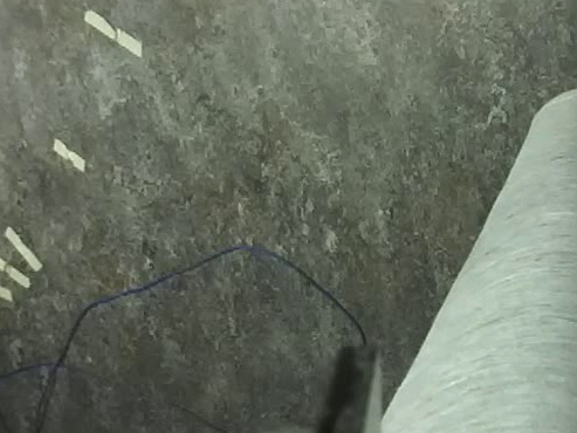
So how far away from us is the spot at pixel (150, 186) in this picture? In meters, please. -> 1.91 m.
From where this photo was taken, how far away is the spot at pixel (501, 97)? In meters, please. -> 1.52 m.
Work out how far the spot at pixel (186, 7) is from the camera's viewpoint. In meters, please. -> 1.74 m.
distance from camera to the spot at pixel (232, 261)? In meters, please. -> 1.88 m.
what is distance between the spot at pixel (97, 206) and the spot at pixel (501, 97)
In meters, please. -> 0.93 m.
